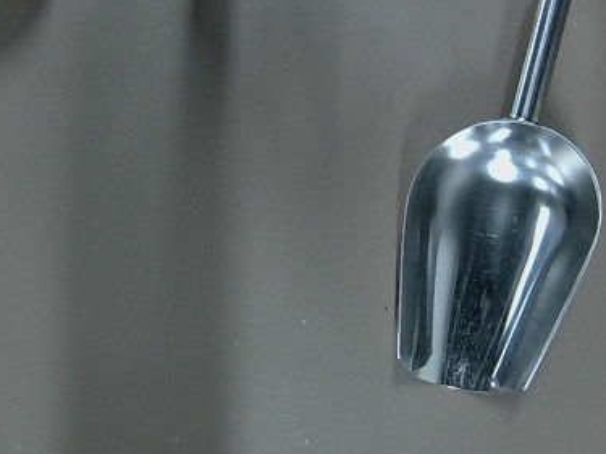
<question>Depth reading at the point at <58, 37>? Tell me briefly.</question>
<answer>41.5 cm or so.</answer>
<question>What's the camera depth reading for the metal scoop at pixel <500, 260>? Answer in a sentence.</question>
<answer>The depth is 38.4 cm.</answer>
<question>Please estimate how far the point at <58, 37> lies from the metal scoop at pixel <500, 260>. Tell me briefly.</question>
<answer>About 26.9 cm, straight-line.</answer>
